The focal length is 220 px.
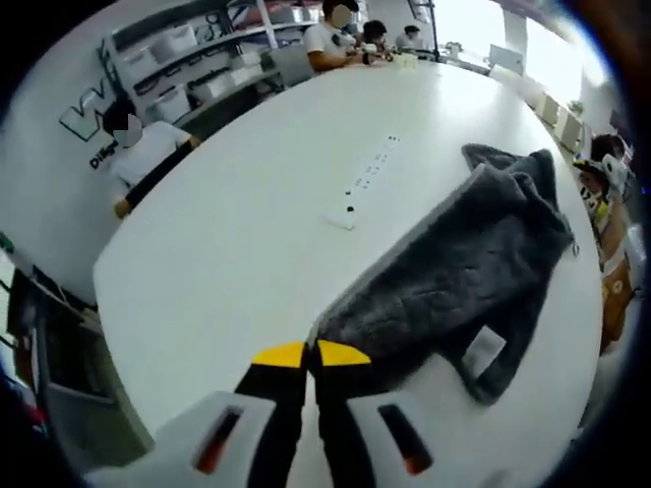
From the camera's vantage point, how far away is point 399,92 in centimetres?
60.0

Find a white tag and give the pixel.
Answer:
(485, 348)

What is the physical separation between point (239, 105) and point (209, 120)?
480 mm

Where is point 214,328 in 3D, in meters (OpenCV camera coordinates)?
(-0.139, 0.111, 0.240)

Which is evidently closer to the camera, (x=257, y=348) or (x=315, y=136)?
(x=257, y=348)

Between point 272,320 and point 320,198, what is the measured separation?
0.197 meters

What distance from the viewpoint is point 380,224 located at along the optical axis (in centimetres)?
28.6

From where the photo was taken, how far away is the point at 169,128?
0.887 m

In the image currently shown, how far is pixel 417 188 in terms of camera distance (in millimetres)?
312

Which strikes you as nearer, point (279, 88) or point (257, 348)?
point (257, 348)

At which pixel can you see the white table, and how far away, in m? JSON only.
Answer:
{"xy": [234, 233], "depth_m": 0.326}

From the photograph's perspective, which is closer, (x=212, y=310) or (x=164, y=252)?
(x=212, y=310)

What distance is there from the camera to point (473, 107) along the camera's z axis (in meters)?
0.500

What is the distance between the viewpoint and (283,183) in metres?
0.374

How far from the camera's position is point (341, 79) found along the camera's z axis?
2.568 feet

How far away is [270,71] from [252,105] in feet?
1.832

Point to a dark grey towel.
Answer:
(464, 264)

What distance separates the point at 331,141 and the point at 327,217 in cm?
22.2

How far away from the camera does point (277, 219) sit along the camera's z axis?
32.5cm

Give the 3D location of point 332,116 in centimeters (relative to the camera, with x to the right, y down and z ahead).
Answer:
(3.4, -35.2, 51.4)
